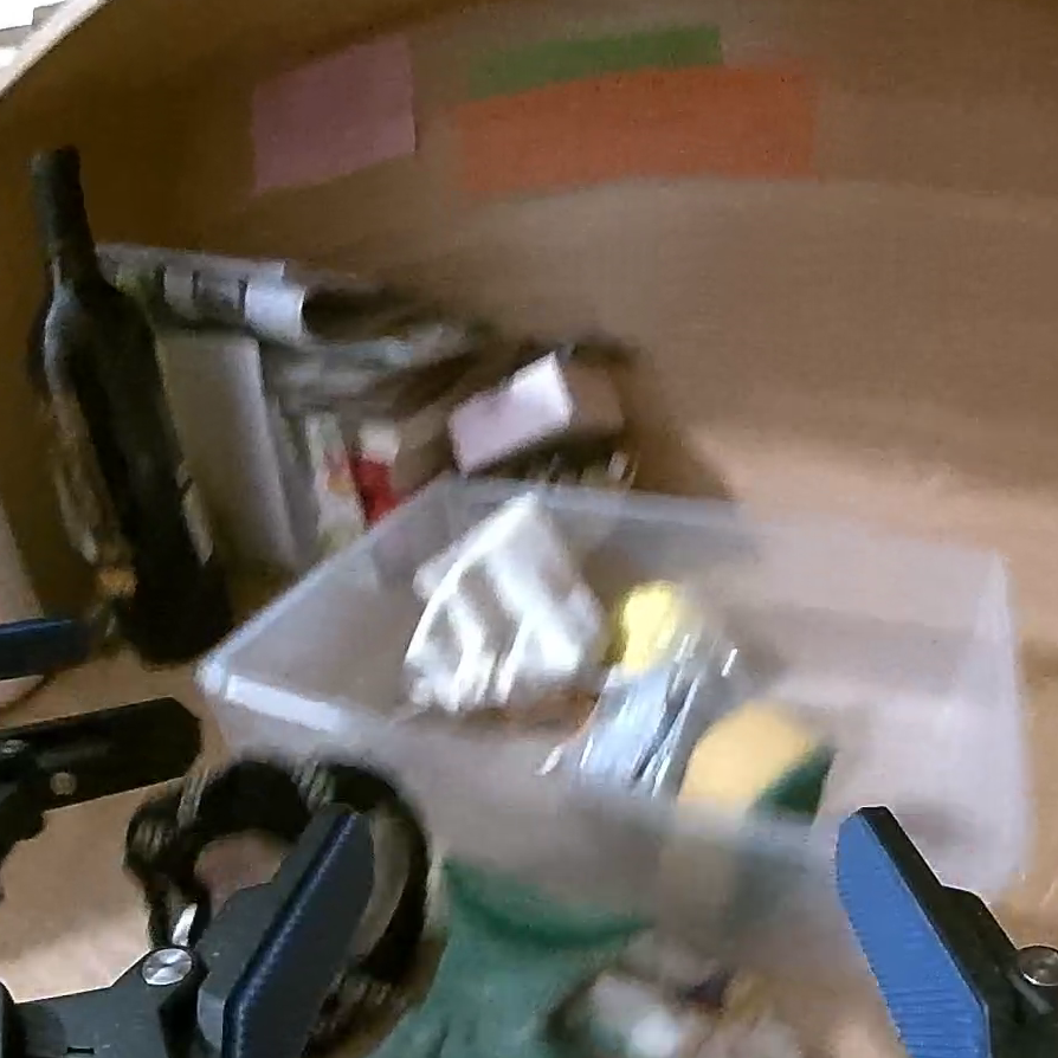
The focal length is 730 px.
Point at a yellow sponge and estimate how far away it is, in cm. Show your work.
Location: (755, 760)
Opposite edges: (695, 747), (829, 772)
Size in pixels = √((829 - 695)² + (772 - 747)²) = 136 px
True size ≈ 3.7 cm
Depth = focal length × true size / size in pixels = 730 × 3.7 / 136 = 19.9 cm
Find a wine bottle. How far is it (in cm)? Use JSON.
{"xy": [124, 482], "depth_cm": 30.6}
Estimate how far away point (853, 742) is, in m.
0.289
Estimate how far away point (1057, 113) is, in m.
0.230
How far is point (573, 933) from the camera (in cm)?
17.2
